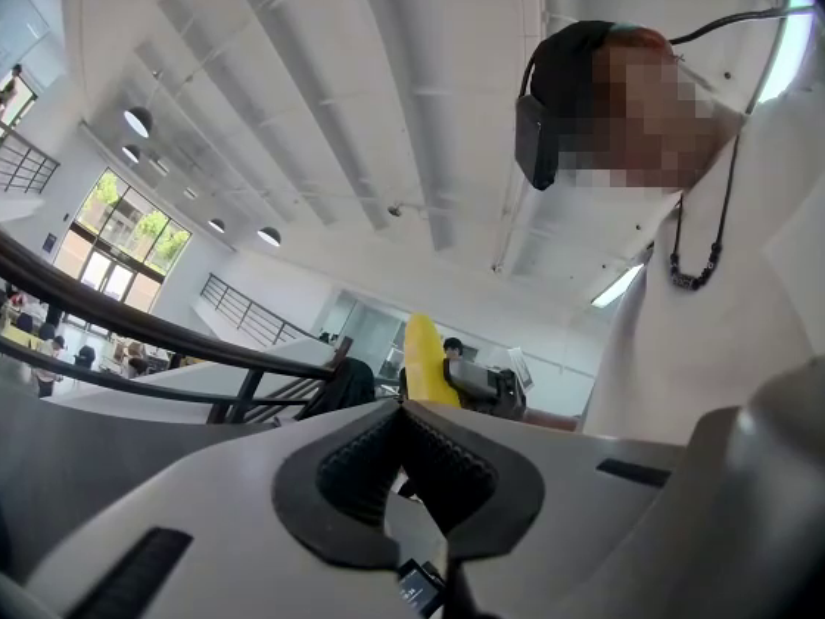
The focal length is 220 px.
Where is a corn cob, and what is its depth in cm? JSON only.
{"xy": [426, 354], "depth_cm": 22.2}
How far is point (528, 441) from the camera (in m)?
0.063
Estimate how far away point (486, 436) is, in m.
0.069
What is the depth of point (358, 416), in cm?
8.8
